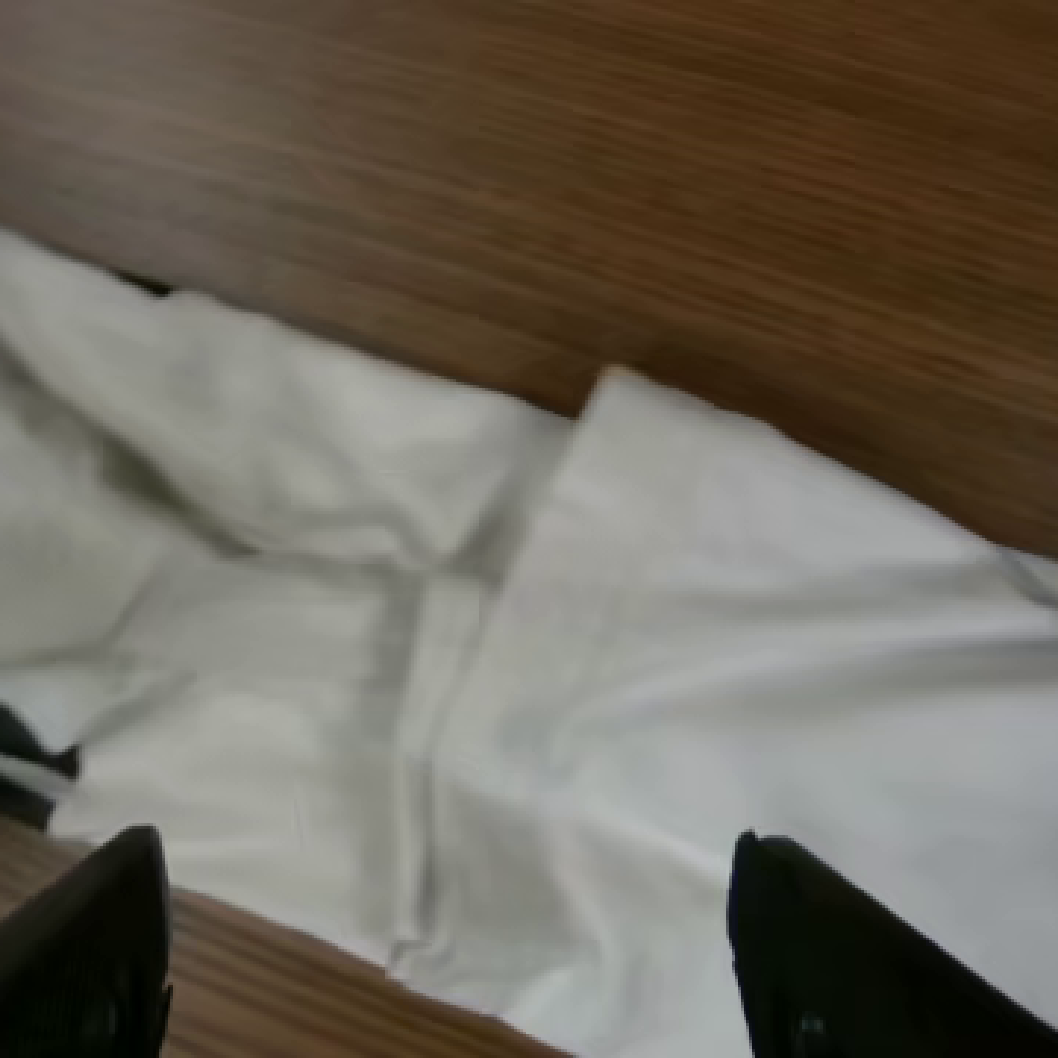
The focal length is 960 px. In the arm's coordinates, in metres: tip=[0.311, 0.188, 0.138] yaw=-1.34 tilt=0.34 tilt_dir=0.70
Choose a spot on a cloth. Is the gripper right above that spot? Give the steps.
Cloth: at (456, 648)
Spot straight below the gripper: (561, 605)
Error right in the image ≈ -0.026 m
Error up in the image ≈ -0.013 m
Image right, in the arm's axes = (cos(yaw), sin(yaw)) = (cos(-1.34), sin(-1.34)) = (0.229, -0.973)
Image up, in the arm's axes = (-sin(yaw), cos(yaw)) = (0.973, 0.229)
Move = error right × image right + error up × image up = -0.026 × (0.229, -0.973) + (-0.013) × (0.973, 0.229) = (-0.019, 0.022) m
Goal = tip + move = (0.311, 0.188) + (-0.019, 0.022) = (0.292, 0.210) m
Distance to move = √((-0.019)² + 0.022²) = 0.029 m
Lined up (within 0.02 m)? 0.029 ≥ 0.02, so no
